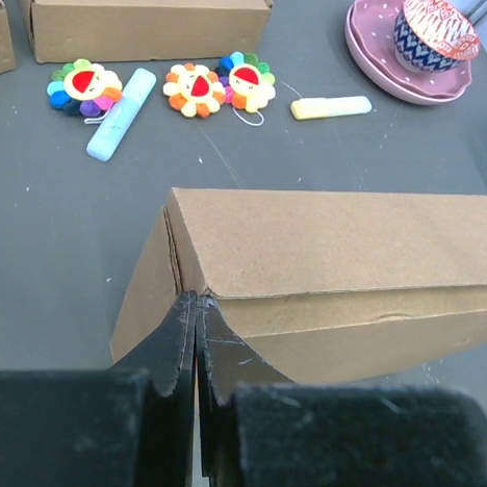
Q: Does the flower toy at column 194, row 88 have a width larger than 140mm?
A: no
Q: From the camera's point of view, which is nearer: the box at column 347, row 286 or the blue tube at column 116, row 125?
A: box
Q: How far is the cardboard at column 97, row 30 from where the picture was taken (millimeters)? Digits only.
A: 396
